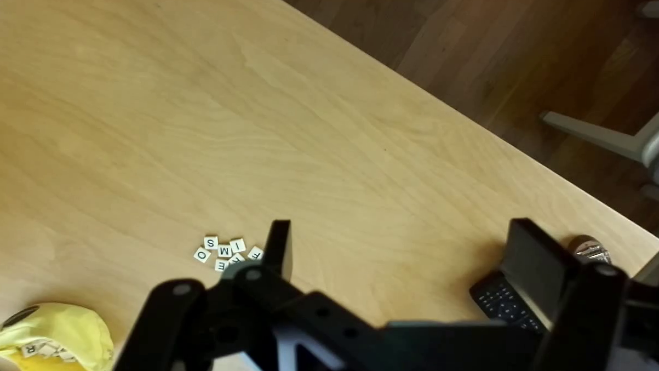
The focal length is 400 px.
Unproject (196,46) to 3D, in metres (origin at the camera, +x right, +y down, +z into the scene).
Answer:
(-0.164, -0.172, 0.494)

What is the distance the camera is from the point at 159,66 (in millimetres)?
503

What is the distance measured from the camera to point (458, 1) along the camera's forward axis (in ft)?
4.03

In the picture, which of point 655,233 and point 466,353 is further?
point 655,233

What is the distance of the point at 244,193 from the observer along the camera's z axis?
1.811 feet

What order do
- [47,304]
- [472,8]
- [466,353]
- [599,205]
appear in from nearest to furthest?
[466,353]
[599,205]
[47,304]
[472,8]

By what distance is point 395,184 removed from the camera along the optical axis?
0.54m

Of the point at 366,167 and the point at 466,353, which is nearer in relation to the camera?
the point at 466,353

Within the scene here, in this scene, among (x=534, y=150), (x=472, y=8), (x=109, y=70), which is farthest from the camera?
(x=534, y=150)

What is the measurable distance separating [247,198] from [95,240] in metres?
0.24

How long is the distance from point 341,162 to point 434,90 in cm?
88.7

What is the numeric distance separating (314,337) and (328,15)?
129.3 cm

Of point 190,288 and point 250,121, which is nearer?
point 190,288

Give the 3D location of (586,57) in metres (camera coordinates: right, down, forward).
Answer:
(0.804, -0.399, 1.266)

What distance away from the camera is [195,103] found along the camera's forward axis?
20.31 inches

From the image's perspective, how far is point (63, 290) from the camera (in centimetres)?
61.5

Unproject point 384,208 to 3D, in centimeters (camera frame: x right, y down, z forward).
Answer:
(7.5, 3.2, 55.2)

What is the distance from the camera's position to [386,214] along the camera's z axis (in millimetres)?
555

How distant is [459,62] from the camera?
4.205ft

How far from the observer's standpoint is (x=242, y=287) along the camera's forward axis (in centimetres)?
11.0

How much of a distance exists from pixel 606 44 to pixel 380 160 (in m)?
1.14

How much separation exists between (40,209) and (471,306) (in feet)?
2.10

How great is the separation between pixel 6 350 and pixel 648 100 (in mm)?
1735
